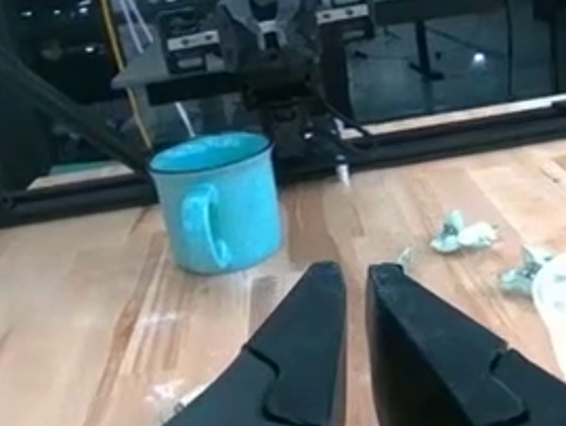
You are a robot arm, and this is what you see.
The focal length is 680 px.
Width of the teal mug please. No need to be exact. 10 cm
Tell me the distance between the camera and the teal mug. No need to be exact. 53 cm
